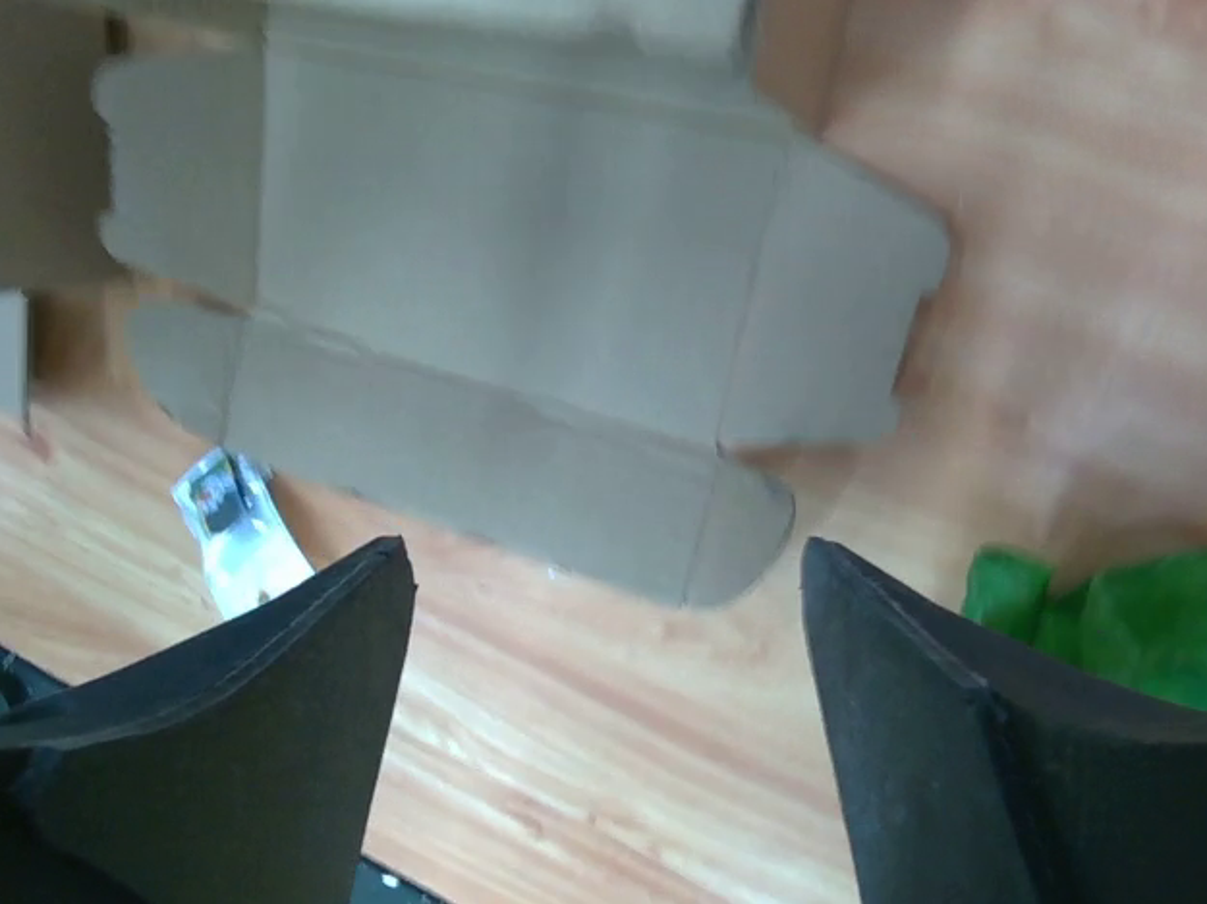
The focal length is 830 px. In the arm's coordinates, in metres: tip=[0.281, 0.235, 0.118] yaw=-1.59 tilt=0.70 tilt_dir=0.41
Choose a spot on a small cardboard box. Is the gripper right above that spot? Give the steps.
Small cardboard box: pixel (574, 284)
Where the gripper would land: (713, 435)
Offset right in the image ≈ -0.044 m
Offset up in the image ≈ 0.043 m
Image right, in the arm's axes = (cos(yaw), sin(yaw)) = (cos(-1.59), sin(-1.59)) = (-0.019, -1.000)
Image up, in the arm's axes = (-sin(yaw), cos(yaw)) = (1.000, -0.019)
Move = offset right × image right + offset up × image up = -0.044 × (-0.019, -1.000) + 0.043 × (1.000, -0.019) = (0.044, 0.043) m
New position = tip + move = (0.281, 0.235) + (0.044, 0.043) = (0.325, 0.278) m
Distance to move = √(0.044² + 0.043²) = 0.062 m
Lined up (within 0.02 m)? 0.062 ≥ 0.02, so no
